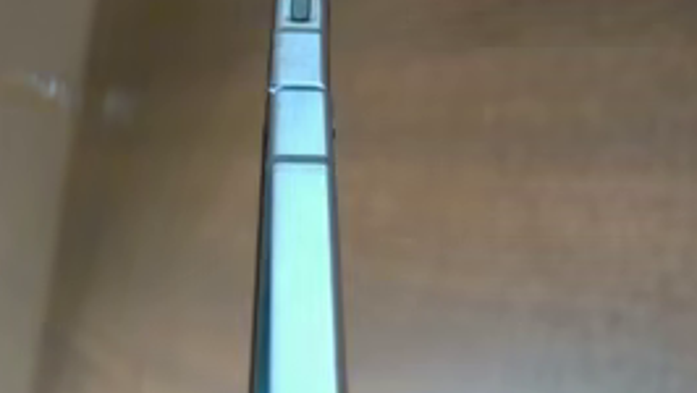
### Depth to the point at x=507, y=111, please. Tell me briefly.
Approximately 34.7 centimeters.

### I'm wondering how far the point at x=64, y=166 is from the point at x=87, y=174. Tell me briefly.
About 7.3 centimeters.

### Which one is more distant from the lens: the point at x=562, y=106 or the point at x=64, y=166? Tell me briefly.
Probably the point at x=64, y=166.

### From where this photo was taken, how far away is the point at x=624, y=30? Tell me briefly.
Somewhere near 30.8 centimeters.

